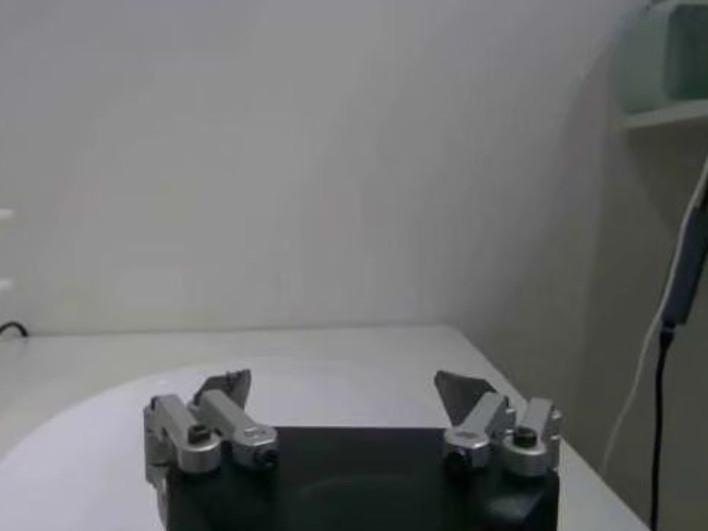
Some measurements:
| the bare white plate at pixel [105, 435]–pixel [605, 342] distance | 68.8 centimetres |
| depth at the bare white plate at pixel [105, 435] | 37.7 centimetres |
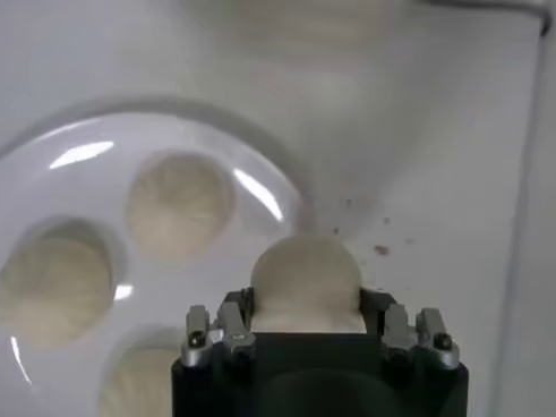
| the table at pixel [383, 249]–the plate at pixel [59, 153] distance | 31.4 centimetres |
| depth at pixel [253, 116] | 36.6 centimetres |
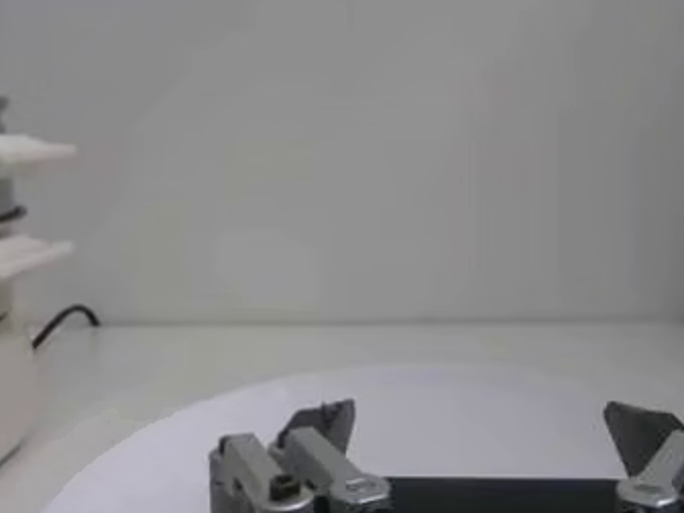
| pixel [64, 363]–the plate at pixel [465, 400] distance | 37.0 centimetres |
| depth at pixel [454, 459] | 39.9 centimetres |
